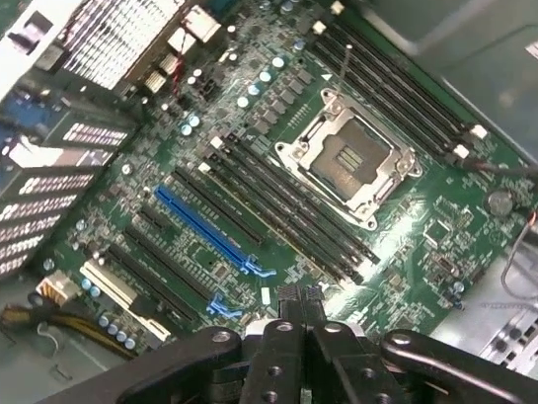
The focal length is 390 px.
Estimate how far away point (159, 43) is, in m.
0.278
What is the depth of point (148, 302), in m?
0.300
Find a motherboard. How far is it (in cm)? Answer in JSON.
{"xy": [301, 154], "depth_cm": 30.6}
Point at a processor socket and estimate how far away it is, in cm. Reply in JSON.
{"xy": [346, 156], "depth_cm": 31.0}
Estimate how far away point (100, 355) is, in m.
0.298
